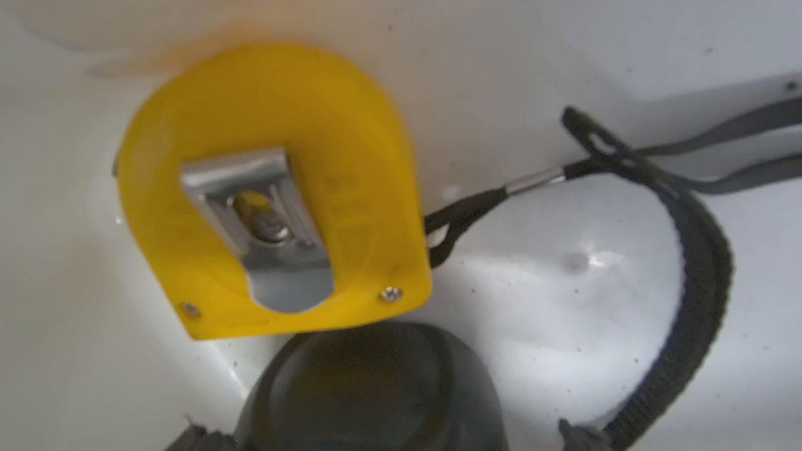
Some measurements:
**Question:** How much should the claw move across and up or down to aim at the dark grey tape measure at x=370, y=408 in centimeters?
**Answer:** 0cm left, then 1cm up

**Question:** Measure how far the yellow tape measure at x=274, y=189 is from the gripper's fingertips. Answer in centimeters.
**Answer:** 6cm

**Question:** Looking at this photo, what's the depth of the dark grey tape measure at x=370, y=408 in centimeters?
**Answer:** 9cm

